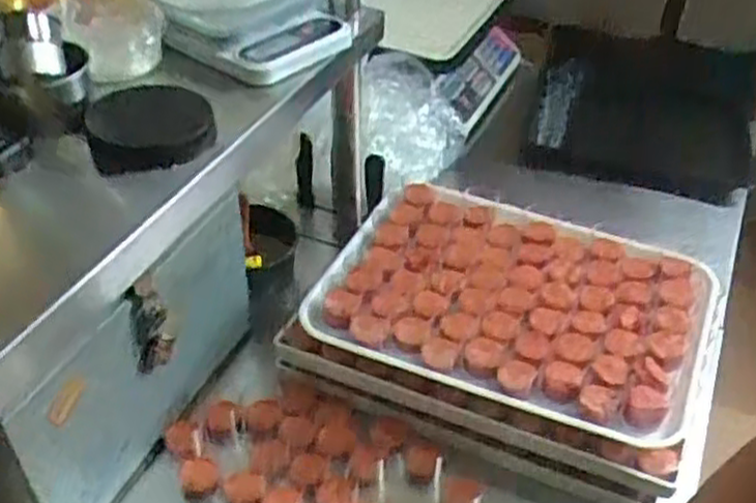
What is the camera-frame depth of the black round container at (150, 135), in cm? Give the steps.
Edge pixels: (85, 136), (215, 119)
Physical span parallel to the image plane: about 11.9 cm
Apparent span = sqrt((215 - 85)^2 + (136 - 119)^2) = 131 px
Focal length: about 810 px
Depth = focal length * physical span / apparent span = 810 * 11.9 / 131 = 73.6 cm
